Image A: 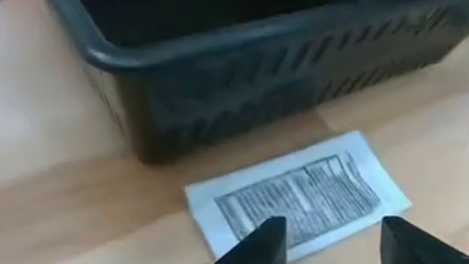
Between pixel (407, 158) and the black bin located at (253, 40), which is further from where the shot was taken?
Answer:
pixel (407, 158)
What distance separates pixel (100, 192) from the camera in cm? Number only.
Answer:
12.1
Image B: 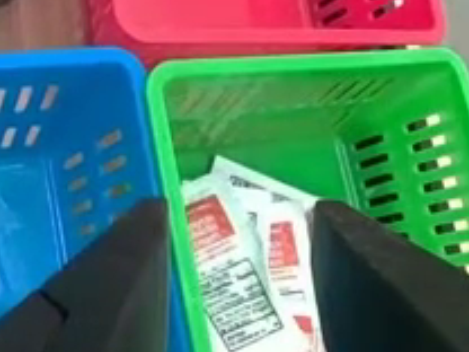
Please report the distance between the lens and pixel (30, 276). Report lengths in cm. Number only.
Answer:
21.8
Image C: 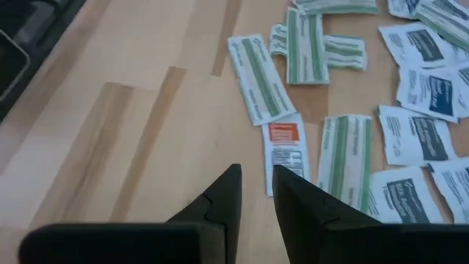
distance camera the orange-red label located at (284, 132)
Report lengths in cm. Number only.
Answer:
17.8
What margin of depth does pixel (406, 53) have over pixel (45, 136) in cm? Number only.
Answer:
4.5
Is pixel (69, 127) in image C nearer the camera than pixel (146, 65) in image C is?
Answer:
Yes.
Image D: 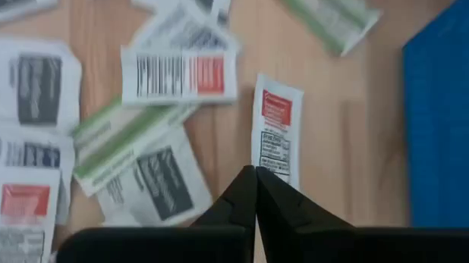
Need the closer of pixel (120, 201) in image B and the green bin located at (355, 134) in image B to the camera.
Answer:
pixel (120, 201) in image B
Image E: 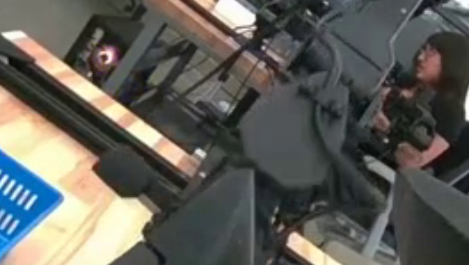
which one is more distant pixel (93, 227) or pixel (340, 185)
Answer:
pixel (93, 227)
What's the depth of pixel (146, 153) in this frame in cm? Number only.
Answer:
75.9
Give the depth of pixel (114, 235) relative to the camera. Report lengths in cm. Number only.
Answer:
59.8
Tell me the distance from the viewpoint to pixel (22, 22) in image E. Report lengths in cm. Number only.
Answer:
326.1
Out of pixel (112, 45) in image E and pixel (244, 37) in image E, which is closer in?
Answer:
pixel (244, 37) in image E
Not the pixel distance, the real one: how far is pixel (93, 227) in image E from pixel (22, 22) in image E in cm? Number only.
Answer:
295.7
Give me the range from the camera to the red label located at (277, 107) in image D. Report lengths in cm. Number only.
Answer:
14.7
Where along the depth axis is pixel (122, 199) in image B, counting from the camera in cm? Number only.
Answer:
19.5
